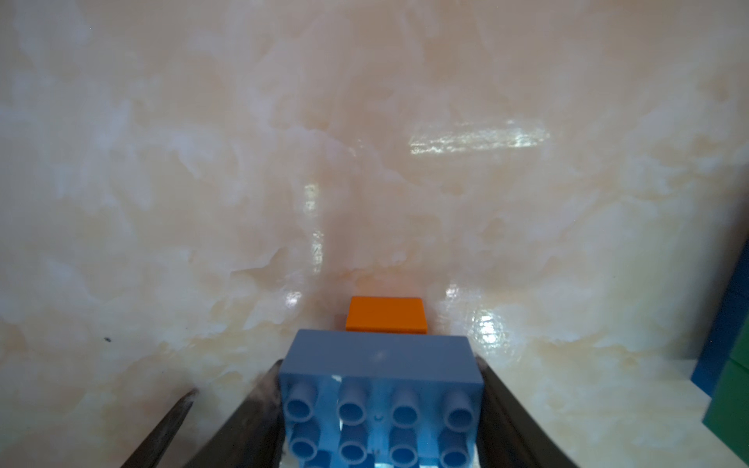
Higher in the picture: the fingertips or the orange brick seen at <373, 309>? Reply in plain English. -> The orange brick seen at <373, 309> is higher in the picture.
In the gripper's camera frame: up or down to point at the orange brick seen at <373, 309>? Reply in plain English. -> That's a move up.
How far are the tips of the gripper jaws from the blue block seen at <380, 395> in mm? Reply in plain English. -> 23 mm away.
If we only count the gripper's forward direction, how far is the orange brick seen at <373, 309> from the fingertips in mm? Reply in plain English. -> Still 23 mm.
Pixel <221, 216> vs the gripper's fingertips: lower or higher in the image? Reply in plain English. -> In the image, pixel <221, 216> appears higher than the gripper's fingertips.
